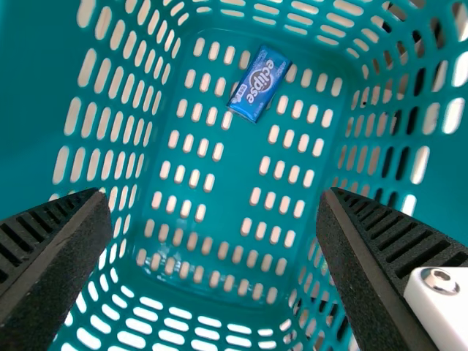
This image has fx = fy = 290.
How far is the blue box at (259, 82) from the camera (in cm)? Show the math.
Real size ≈ 7.8 cm
Opposite edges: (241, 115), (277, 52)
Apparent size = √((277 - 241)² + (115 - 52)²) = 73 px
Depth = focal length · real size / apparent size = 290 · 7.8 / 73 = 31.0 cm
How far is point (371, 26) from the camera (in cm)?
24.8
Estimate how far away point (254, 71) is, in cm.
30.5
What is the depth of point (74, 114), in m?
0.189
